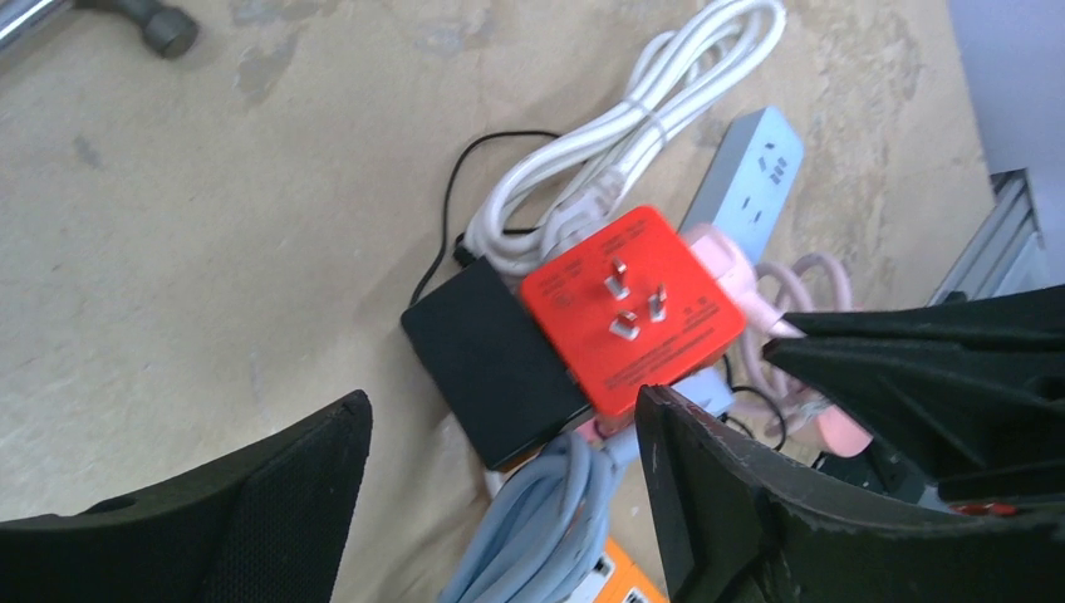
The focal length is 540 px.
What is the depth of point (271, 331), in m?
0.205
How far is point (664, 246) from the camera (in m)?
0.193
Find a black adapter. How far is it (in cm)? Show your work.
Position in the image: (515, 398)
Edges: (442, 285), (543, 443)
Size in pixels = √((543 − 442)² + (443 − 285)²) = 188 px
Actual size ≈ 6.8 cm
Depth = focal length × actual size / size in pixels = 540 × 6.8 / 188 = 19.5 cm
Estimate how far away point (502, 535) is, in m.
0.191
